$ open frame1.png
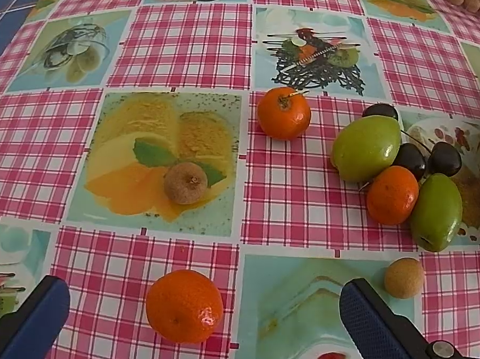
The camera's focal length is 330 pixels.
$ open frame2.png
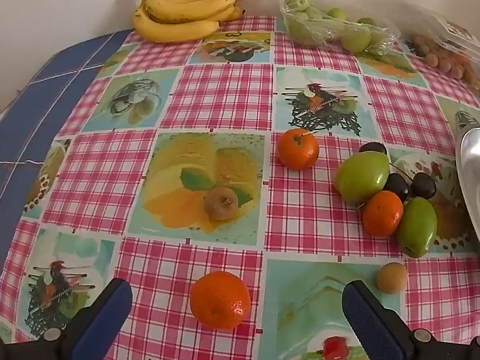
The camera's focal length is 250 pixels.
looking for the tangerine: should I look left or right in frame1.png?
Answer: right
